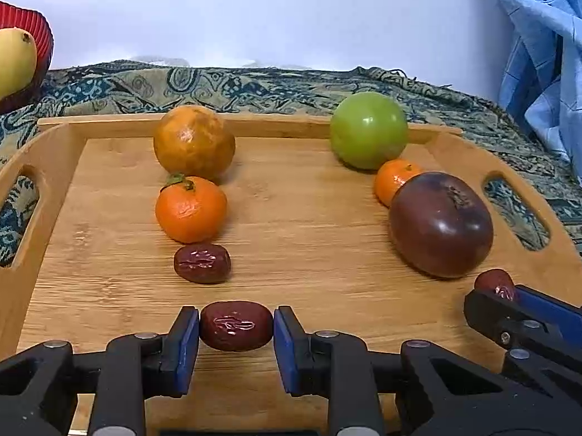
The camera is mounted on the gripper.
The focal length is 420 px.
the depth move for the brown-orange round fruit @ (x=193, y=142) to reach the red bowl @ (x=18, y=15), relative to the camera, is farther
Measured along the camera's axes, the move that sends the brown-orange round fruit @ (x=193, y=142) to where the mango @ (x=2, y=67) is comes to 21 cm left, 10 cm up and 10 cm forward.
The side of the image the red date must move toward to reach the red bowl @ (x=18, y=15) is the left.
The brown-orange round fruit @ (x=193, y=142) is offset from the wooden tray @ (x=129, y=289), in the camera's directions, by 3 cm right, 8 cm up and 4 cm forward.
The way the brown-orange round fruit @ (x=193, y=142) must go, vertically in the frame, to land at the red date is down.
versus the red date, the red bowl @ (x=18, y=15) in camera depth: farther
